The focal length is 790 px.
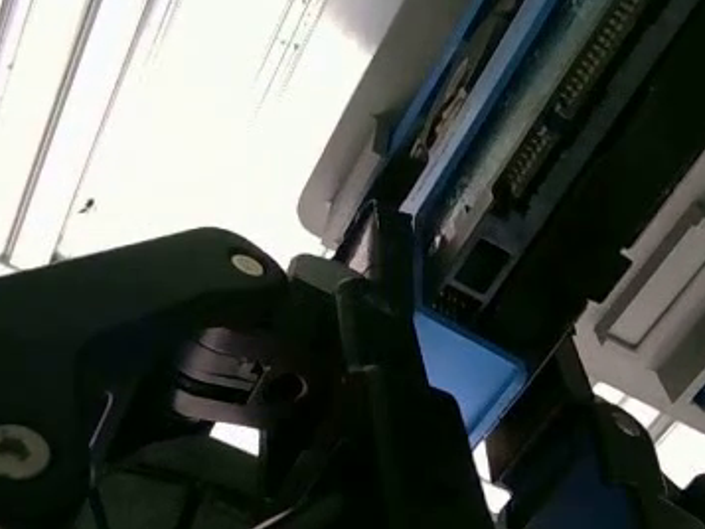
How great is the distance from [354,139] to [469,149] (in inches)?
4.74

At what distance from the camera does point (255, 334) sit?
106 mm

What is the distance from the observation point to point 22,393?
0.240ft

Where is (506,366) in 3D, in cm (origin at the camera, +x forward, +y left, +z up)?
(12.9, -2.6, -1.7)

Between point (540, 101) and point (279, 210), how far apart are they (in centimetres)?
16.9

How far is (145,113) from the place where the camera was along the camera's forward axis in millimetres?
273

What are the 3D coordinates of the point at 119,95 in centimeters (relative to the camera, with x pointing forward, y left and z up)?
(27.2, 7.7, 5.6)

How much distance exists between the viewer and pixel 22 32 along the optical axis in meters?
0.265

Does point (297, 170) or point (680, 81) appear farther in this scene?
point (297, 170)

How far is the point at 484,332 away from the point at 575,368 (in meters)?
0.018

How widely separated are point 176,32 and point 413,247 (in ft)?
0.505

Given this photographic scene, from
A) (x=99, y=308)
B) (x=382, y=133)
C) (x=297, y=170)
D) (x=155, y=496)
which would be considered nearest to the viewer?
(x=99, y=308)

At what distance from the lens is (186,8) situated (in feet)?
0.849

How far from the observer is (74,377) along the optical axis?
3.08 inches

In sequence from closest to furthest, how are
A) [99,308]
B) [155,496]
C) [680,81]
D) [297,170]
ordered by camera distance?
[99,308]
[680,81]
[297,170]
[155,496]

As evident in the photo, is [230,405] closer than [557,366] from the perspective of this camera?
Yes

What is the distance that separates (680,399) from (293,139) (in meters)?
0.164

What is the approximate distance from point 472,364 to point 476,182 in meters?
0.032

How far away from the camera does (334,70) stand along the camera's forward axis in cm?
26.3

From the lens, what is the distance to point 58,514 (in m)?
0.064

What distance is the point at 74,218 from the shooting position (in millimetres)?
291

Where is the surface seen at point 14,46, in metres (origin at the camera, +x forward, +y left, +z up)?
(0.267, 0.109, 0.070)
